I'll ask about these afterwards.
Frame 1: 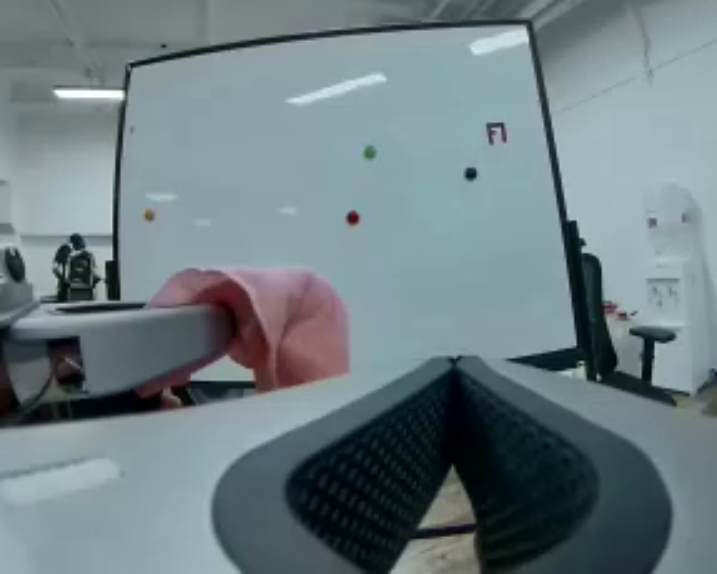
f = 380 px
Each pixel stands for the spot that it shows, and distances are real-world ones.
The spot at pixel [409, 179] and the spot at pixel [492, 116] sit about 0.27 meters from each other.
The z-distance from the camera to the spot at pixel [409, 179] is 0.89 meters.
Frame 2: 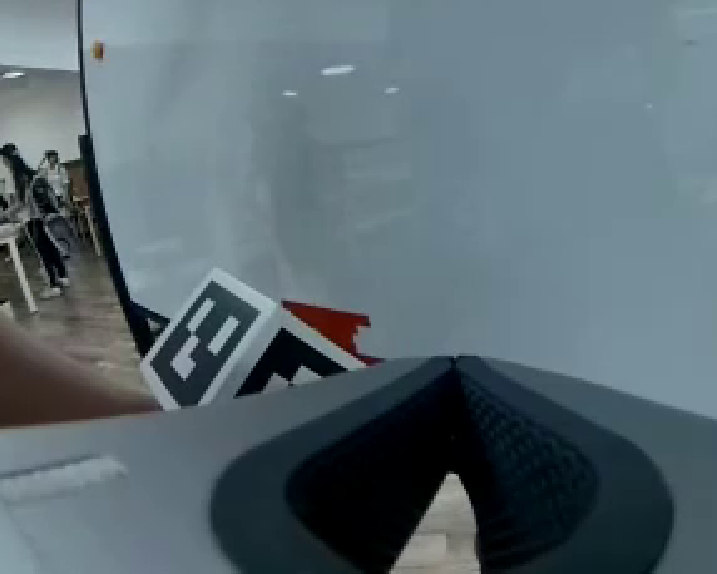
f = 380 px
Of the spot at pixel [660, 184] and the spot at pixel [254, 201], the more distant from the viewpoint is the spot at pixel [254, 201].
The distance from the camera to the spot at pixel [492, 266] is 0.24 meters.
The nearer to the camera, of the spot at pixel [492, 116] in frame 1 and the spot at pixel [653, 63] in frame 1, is the spot at pixel [492, 116] in frame 1.
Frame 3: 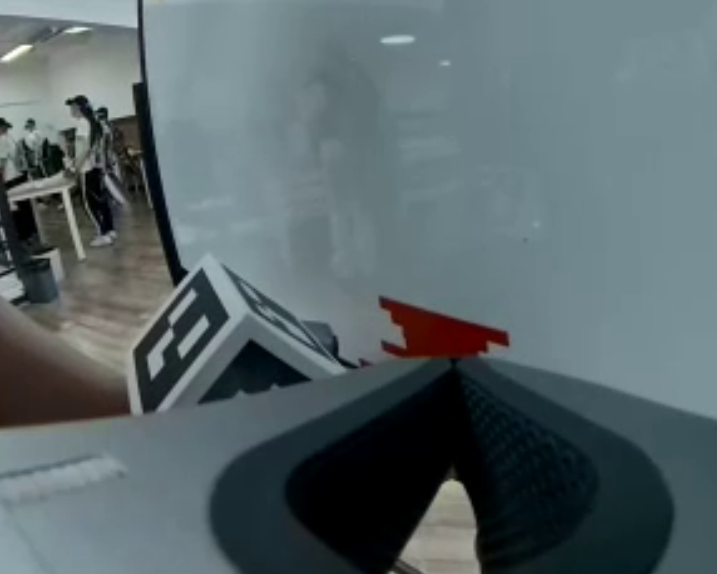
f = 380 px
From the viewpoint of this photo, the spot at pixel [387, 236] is 0.26 meters away.
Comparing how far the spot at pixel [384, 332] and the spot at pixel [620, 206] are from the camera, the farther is the spot at pixel [384, 332].
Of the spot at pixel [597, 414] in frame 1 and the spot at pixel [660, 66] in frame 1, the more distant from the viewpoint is the spot at pixel [660, 66] in frame 1.
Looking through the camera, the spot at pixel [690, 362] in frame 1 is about 1.79 meters away.
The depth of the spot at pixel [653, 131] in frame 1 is 1.98 meters.
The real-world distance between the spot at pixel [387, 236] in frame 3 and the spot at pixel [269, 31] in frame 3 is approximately 0.20 meters.
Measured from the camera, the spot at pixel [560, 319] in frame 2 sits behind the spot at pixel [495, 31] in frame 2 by 0.06 meters.
